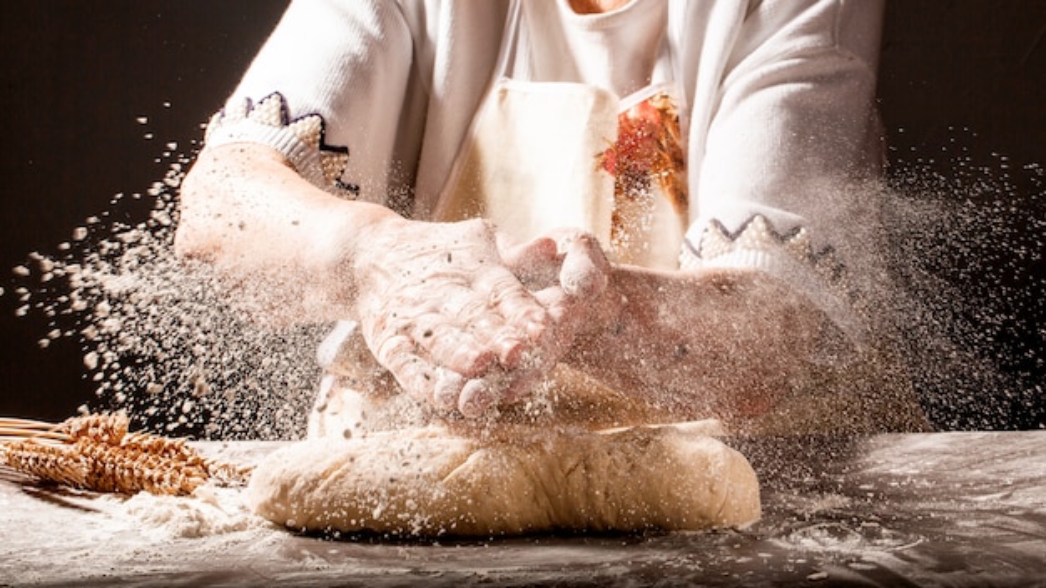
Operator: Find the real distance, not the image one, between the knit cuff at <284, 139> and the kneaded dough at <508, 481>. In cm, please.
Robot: 45.3 cm
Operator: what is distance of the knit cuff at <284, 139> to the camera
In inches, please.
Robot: 54.5 in
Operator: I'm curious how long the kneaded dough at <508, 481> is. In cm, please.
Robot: 31.2 cm
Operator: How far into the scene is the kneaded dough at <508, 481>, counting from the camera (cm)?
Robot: 104.7 cm
